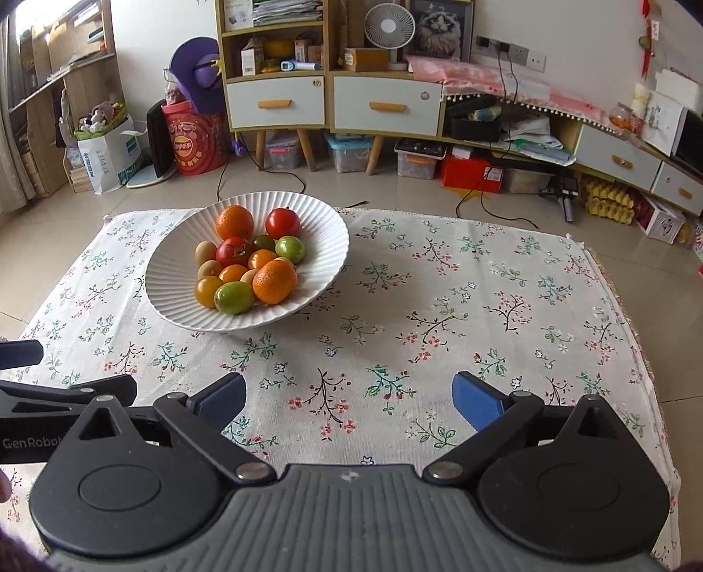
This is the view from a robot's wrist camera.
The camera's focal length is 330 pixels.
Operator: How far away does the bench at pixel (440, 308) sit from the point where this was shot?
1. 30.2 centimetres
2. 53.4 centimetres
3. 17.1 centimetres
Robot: 1. 30.2 centimetres
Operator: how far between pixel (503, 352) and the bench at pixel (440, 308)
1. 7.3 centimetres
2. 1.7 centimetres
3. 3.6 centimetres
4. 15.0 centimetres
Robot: 1. 7.3 centimetres
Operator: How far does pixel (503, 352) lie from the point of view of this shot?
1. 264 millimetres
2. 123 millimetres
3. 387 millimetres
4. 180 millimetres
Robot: 1. 264 millimetres
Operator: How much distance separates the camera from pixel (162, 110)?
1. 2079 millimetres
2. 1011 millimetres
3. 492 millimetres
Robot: 2. 1011 millimetres
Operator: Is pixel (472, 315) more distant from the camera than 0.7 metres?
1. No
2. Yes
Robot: 1. No
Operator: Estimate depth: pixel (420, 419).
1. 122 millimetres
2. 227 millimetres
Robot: 2. 227 millimetres
